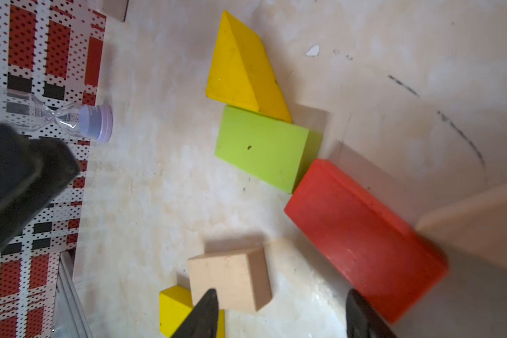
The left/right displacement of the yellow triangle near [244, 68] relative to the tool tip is 16mm left.
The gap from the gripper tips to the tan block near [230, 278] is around 46mm.
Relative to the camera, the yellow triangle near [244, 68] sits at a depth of 104mm.
